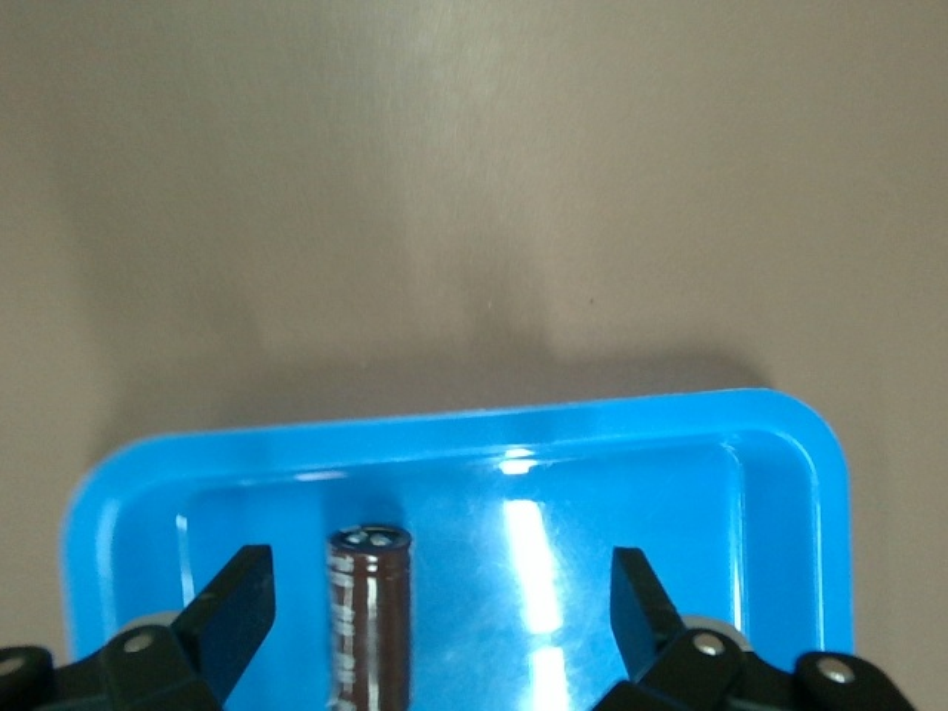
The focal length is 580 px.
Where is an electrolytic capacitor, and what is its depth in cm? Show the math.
Position in the image: (368, 613)
Edges: (332, 617), (411, 617)
Span in the image = 411 - 332 = 79 px
True span ~ 2.7 cm
Distance = focal length * true span / span in the image = 580 * 2.7 / 79 = 19.8 cm
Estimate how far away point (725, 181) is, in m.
0.224
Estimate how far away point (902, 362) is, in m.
0.235
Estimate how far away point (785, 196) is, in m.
0.227
